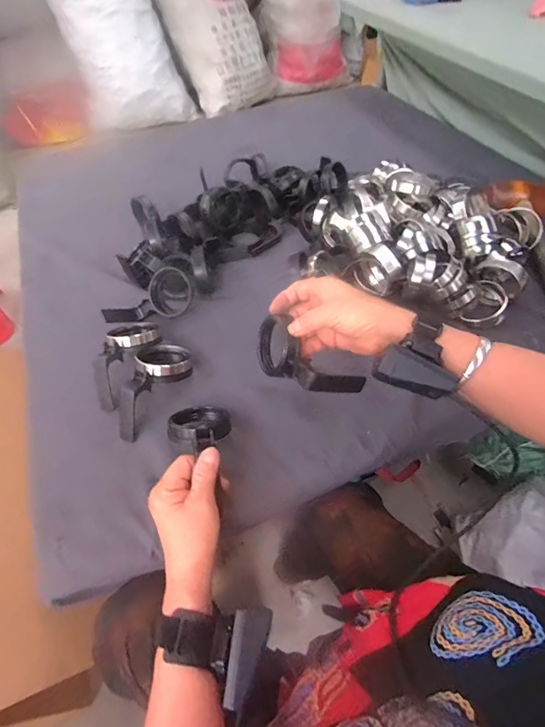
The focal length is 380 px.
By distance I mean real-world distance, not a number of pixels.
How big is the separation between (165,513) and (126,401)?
15.7cm

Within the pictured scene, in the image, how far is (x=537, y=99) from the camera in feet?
1.99

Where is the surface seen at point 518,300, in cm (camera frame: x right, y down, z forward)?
(35.0, -8.9, 54.3)

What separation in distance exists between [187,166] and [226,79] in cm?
130.5

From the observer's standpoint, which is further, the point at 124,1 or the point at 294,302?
the point at 124,1

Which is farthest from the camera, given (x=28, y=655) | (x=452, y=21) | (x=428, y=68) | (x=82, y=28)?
(x=82, y=28)

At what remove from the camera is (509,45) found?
0.69 meters

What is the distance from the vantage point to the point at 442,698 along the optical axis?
0.24 m

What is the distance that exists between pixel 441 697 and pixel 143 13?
246.9 cm

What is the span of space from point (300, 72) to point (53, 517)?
2.40 metres

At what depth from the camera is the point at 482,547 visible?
0.72 metres

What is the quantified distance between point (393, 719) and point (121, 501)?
0.31 meters

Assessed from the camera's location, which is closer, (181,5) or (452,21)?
(452,21)

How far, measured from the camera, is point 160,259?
585 millimetres

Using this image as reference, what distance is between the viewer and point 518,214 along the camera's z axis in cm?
60.3

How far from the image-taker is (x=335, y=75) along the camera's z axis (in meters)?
2.11

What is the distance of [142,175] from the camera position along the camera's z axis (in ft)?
3.04

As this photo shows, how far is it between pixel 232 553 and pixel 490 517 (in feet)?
1.74

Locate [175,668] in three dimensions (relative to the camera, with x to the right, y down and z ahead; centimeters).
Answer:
(-7.5, 23.6, 29.7)

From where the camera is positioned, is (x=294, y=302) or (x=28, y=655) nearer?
(x=294, y=302)

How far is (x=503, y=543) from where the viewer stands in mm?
711

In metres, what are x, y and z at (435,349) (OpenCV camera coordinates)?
(0.147, -0.013, 0.346)

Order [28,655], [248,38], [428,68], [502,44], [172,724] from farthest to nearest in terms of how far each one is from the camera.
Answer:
[248,38] → [428,68] → [502,44] → [28,655] → [172,724]
